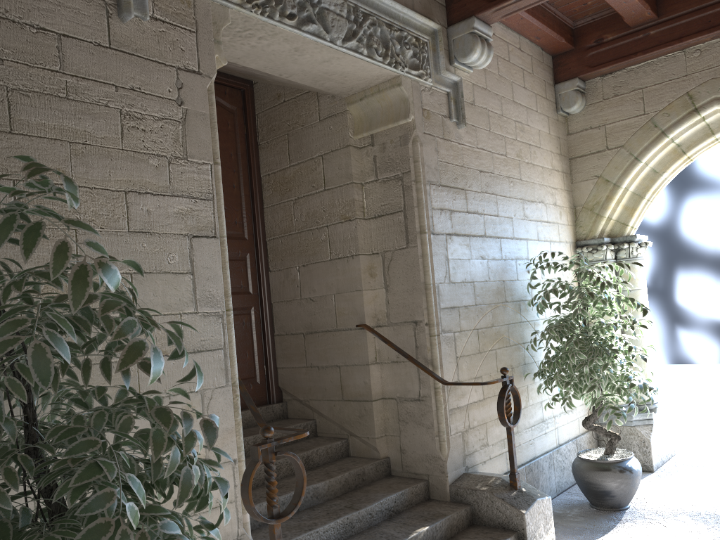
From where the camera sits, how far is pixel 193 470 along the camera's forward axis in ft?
3.83

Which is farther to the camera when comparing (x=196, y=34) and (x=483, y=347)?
(x=483, y=347)

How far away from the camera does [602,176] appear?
4.68 metres

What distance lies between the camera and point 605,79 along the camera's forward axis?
15.2 feet

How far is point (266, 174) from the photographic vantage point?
3.96 meters

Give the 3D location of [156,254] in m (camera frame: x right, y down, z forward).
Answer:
(-0.68, -0.15, 2.08)

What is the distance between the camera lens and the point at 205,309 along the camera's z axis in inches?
87.0

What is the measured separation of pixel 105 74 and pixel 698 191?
5641 millimetres

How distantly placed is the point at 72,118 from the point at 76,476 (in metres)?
1.34

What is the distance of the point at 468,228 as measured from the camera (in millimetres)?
3614

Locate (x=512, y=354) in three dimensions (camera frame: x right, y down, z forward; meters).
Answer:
(0.96, 0.34, 3.89)

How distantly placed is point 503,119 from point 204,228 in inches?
99.8

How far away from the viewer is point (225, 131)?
3.85m

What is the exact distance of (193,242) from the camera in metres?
2.20

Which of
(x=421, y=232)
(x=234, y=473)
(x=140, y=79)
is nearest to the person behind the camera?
(x=140, y=79)

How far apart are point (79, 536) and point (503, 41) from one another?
13.4 ft

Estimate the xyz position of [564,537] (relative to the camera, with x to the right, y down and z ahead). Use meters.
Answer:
(1.12, 1.31, 3.41)

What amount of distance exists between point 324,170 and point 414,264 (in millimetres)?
803

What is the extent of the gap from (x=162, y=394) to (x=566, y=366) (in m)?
2.55

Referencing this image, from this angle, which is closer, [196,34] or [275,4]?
[196,34]

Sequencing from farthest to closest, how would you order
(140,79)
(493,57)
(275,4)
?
(493,57) > (275,4) > (140,79)

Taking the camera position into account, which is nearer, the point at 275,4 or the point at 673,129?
the point at 275,4

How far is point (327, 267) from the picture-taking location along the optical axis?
363 centimetres
